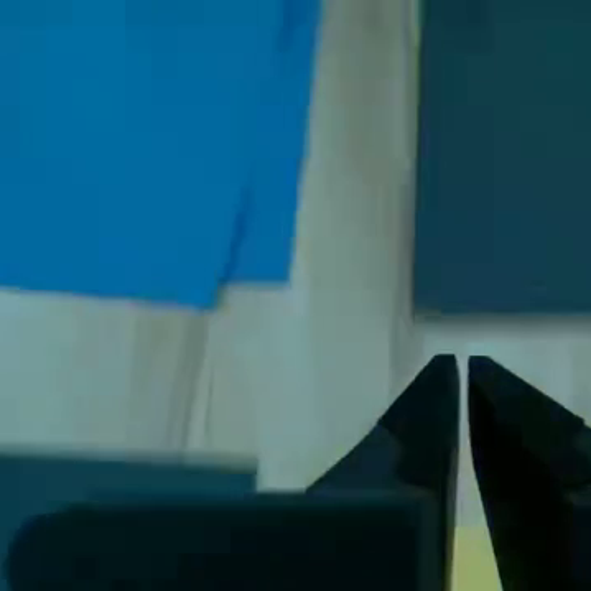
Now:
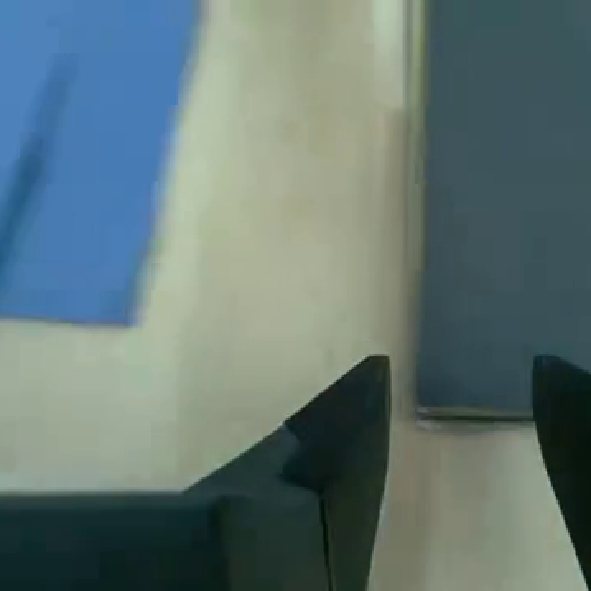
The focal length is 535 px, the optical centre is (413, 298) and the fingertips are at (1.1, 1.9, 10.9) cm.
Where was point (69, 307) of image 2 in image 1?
[262, 274]
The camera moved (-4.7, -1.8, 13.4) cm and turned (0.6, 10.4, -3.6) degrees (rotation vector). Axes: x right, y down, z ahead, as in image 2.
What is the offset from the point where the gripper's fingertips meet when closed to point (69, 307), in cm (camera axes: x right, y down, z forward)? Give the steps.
Match in image 1: (262, 274)
Lens distortion: small
With the camera's turn undone = (262, 274) rotated by (-0.6, -10.4, 3.6) degrees = (152, 265)
Disparity in x = 152 - 69 = 83 px
Pixels from centre = 152 - 413 = -261 px
Depth = (focal length * move right - pixels from centre * move ahead) / disparity = (535 * (-4.7) - (-261) * 13.4) / 83 = (-2514.5 - (-3497.4)) / 83 = 982.9 / 83 = 11.8 cm
Right of the camera = (x - centre x) * depth / focal length = (69 - 413) * 11.8 / 535 = -7.6 cm
Down from the camera = (y - centre y) * depth / focal length = (307 - 298) * 11.8 / 535 = 0.2 cm
Offset = (right, down, depth) - fingertips = (-7.6, 0.2, 11.8) - (1.1, 1.9, 10.9) = (-8.7, -1.7, 0.9) cm
If I closed now, would that point be between the fingertips? no
